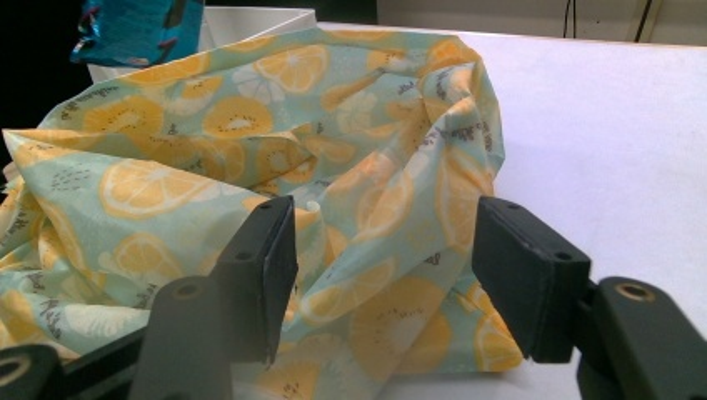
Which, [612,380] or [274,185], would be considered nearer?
[612,380]

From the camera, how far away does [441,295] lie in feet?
0.52

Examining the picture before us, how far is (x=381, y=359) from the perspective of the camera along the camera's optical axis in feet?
0.51

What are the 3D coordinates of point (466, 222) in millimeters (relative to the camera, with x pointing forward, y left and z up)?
(144, -45, -9)

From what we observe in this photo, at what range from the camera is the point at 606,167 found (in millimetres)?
251

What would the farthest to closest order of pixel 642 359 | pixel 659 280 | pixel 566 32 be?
pixel 566 32
pixel 659 280
pixel 642 359

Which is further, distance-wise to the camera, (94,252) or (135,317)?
(94,252)

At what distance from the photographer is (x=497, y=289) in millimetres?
91

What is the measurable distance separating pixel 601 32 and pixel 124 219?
1606 mm

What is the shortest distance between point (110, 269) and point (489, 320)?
177 mm

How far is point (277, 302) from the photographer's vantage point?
3.26 inches

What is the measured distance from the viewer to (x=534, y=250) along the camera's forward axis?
0.249 ft

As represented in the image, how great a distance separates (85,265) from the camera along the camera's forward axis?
0.564 ft

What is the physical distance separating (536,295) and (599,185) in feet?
0.69

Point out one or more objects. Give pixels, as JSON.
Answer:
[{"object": "cloth", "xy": [334, 167]}]

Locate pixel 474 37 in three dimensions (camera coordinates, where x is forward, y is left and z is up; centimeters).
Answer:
(47.6, -16.0, 21.4)

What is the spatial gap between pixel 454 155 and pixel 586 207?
131mm

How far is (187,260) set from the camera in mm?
156
